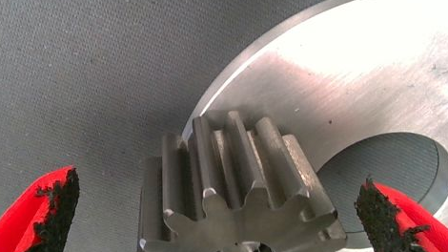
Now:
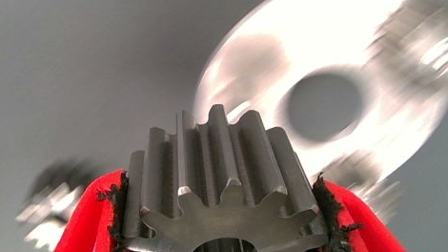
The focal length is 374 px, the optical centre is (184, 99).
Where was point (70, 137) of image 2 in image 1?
out of view
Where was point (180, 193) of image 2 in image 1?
on the gripper
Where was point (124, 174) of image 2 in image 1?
on the gripper
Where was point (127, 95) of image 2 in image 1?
hidden
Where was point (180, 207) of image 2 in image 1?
on the gripper
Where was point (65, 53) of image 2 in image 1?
out of view
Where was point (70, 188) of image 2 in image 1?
out of view
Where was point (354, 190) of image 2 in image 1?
out of view
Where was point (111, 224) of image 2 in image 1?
on the gripper
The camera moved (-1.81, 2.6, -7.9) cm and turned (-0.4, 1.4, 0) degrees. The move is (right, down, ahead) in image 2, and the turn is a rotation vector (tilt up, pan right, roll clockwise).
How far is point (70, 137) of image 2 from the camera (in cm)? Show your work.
In image 1: out of view, so can't triangulate
Depth ≈ 20.7 cm
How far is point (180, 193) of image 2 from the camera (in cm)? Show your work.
In image 1: it moves with the camera, so can't triangulate
Depth ≈ 7.3 cm
